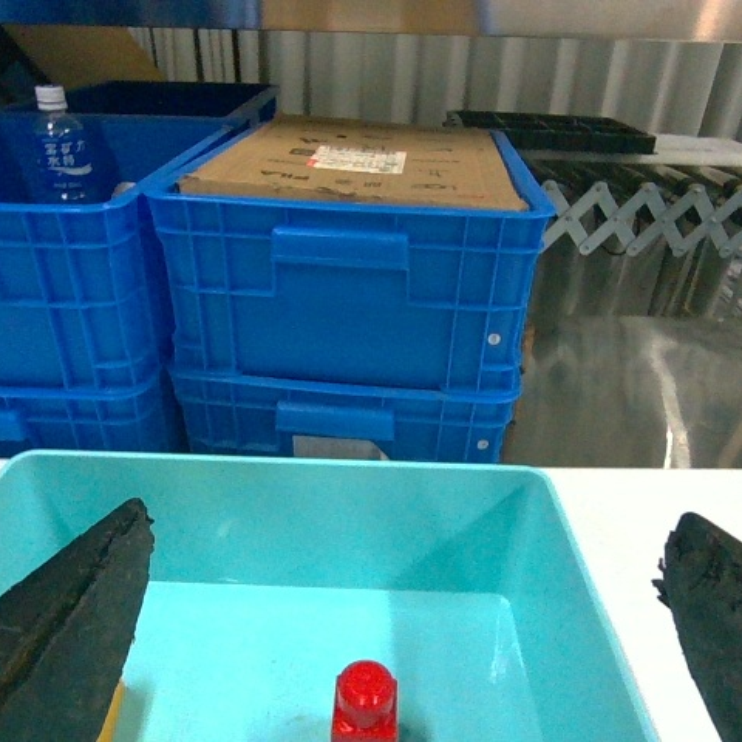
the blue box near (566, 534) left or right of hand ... Right
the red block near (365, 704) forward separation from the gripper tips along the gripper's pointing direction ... 9.0 cm
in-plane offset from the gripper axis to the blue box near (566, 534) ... 9.8 cm to the right, 15.3 cm down
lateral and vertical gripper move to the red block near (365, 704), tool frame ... 0.4 cm to the left, 19.1 cm down
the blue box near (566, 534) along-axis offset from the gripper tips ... 16.0 cm
